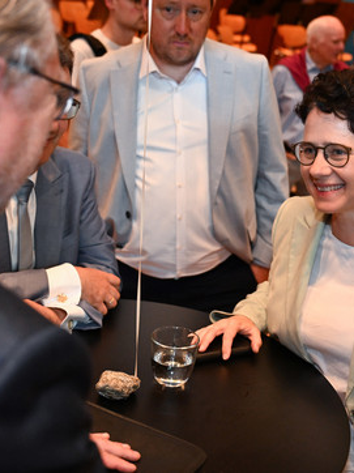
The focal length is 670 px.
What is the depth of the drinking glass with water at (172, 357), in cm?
156.1
